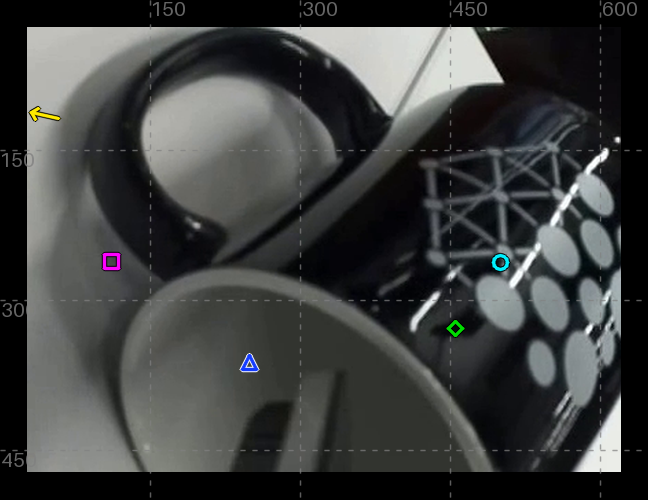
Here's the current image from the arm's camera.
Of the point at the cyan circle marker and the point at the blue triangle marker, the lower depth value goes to the point at the cyan circle marker.
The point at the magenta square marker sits 212 mm from the camera.
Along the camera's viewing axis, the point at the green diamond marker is 156 mm out.
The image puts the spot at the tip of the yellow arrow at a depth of 204 mm.
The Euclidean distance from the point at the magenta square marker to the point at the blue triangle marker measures 35 mm.
